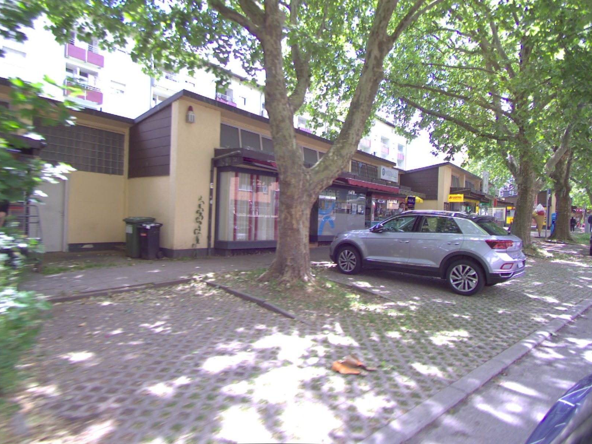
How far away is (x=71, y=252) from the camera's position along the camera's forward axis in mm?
9772

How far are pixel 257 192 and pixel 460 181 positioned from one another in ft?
59.6

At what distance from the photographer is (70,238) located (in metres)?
9.93

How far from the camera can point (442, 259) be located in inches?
293

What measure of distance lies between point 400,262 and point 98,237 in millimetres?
8481

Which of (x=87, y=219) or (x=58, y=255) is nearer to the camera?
(x=58, y=255)

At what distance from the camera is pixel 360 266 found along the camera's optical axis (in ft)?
28.5

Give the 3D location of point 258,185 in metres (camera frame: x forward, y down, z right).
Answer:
(10.97, -1.06, -1.15)

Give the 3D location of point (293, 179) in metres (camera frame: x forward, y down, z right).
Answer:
(6.28, -0.70, -0.04)

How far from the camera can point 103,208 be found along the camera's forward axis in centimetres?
1064

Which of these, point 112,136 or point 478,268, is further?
point 112,136

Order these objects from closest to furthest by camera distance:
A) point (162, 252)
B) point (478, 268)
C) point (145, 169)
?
point (478, 268)
point (162, 252)
point (145, 169)

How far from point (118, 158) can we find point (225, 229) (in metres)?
4.10

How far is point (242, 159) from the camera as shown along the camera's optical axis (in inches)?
385

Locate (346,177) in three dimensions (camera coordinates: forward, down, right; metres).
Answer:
(14.41, -1.68, 1.94)

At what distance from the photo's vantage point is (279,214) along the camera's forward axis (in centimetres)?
672

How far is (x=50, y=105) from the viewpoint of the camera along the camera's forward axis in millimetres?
3796

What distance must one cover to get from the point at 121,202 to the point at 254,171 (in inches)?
168

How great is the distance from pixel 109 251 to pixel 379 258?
757 centimetres

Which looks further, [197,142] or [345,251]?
[197,142]

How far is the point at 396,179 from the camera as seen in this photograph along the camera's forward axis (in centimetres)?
1852

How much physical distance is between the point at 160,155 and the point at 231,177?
2.02 meters

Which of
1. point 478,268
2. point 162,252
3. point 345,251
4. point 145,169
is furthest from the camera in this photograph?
point 145,169
